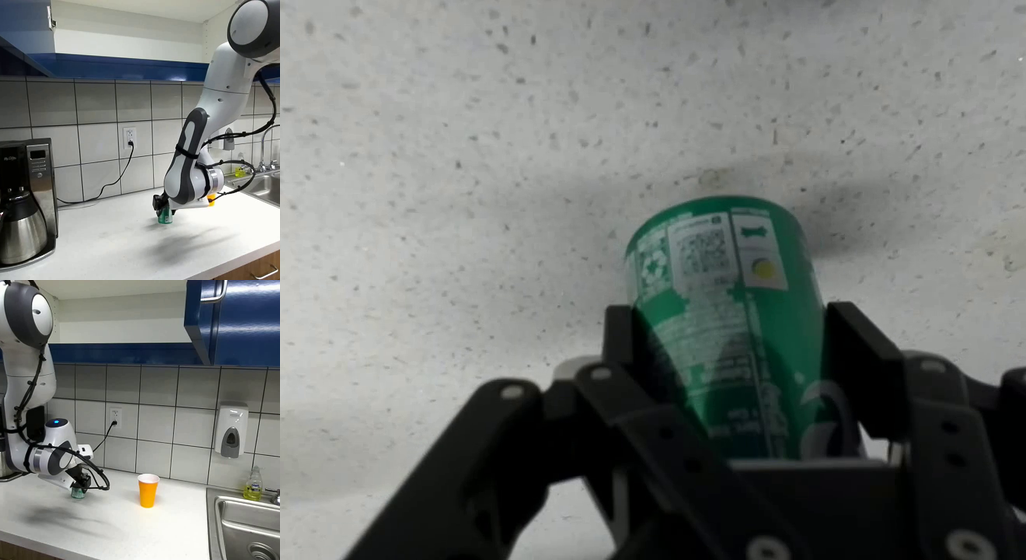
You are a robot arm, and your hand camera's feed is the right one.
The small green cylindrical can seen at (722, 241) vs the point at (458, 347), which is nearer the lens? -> the small green cylindrical can seen at (722, 241)
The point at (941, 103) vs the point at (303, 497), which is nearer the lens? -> the point at (941, 103)
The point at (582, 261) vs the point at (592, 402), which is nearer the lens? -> the point at (592, 402)
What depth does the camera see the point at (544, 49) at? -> 5.9 inches
